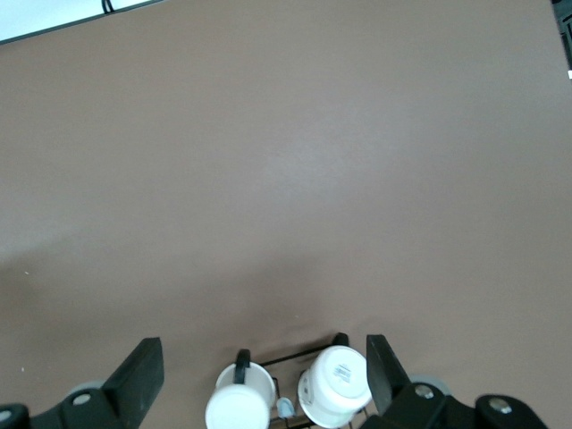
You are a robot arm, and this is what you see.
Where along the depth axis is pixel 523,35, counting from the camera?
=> 602 millimetres
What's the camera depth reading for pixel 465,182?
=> 611 millimetres
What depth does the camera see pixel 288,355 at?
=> 619 millimetres
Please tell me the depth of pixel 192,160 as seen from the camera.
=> 605 millimetres
